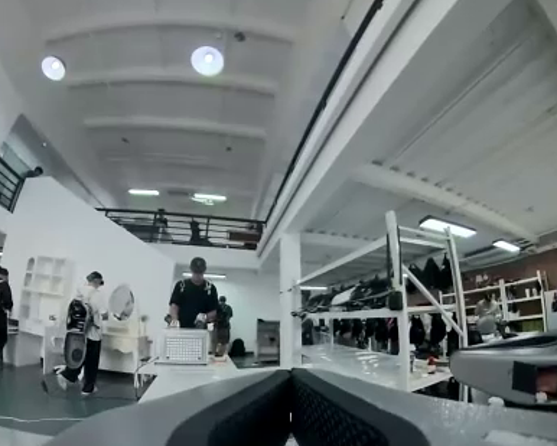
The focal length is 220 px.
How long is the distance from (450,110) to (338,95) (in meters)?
0.96

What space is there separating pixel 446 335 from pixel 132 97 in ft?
24.51

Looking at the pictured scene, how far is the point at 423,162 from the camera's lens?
2.07 m

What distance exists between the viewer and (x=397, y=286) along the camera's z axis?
1024 mm

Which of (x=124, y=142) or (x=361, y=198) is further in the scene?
(x=124, y=142)

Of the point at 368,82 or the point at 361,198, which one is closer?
the point at 368,82

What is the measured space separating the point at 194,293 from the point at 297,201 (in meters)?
1.66

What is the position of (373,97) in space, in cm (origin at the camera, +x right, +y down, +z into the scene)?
(60.5, -84.9, 130.7)

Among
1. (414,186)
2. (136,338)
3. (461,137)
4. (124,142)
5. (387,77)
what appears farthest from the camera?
(124,142)

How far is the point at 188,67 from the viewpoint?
4.44 m

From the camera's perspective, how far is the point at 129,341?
2739mm

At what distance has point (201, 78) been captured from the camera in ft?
15.67

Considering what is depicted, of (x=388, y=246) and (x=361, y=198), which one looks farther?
(x=361, y=198)

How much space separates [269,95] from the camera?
5.38m

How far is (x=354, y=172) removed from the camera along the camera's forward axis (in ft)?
6.84

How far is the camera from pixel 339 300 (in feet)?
5.58

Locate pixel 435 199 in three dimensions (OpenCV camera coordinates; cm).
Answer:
(189.1, -33.9, 231.9)

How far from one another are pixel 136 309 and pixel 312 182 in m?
3.37

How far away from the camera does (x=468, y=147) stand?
1.77 meters

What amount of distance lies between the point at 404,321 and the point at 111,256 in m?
4.31

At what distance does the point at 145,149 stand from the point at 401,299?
7656 mm

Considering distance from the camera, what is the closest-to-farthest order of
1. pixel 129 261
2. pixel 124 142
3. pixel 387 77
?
1. pixel 387 77
2. pixel 129 261
3. pixel 124 142

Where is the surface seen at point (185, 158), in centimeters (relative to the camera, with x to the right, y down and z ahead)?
(-298.9, -214.8, 682.6)
